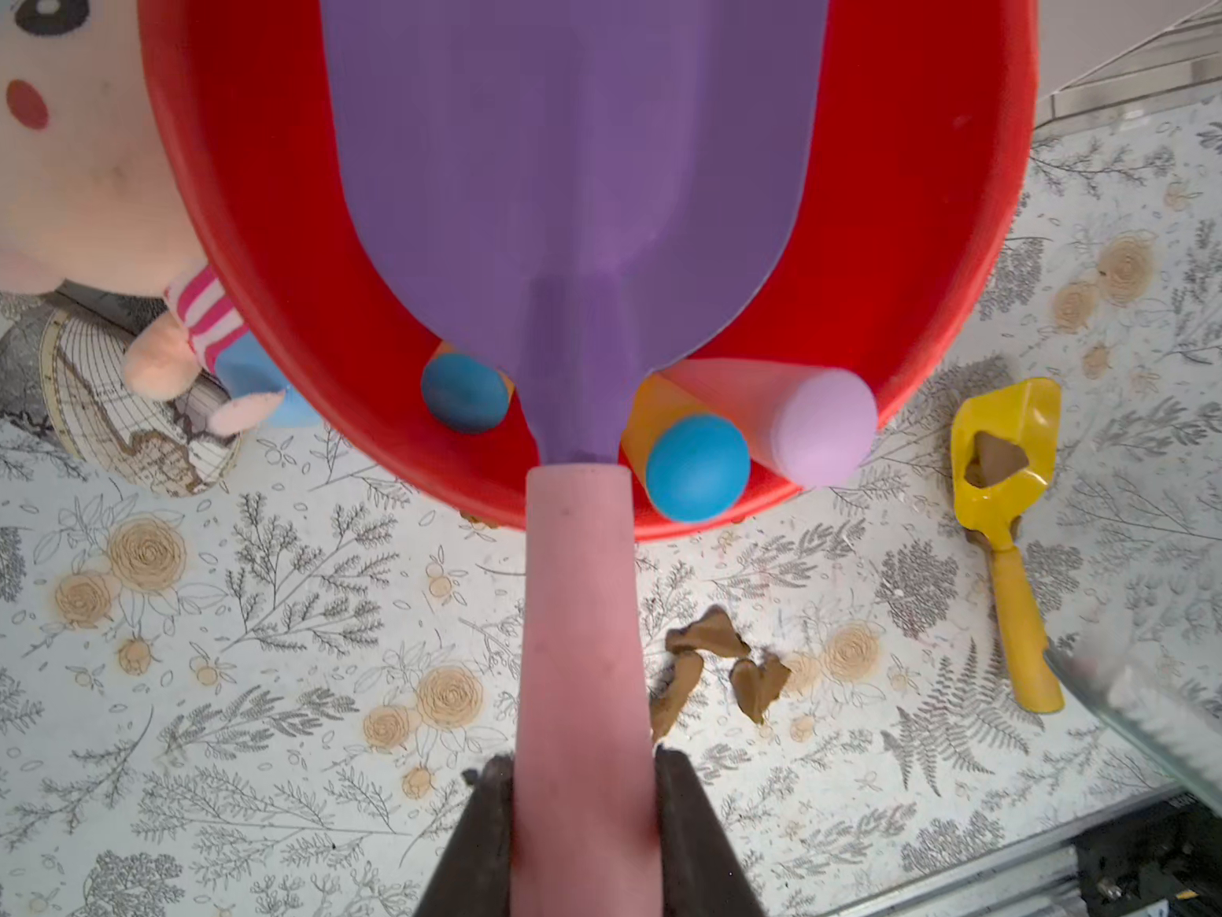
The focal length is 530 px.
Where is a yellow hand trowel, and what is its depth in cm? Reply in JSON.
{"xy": [1003, 444], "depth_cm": 33.3}
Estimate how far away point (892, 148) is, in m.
0.167
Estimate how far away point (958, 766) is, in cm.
38.3
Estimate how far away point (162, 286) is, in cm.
21.4
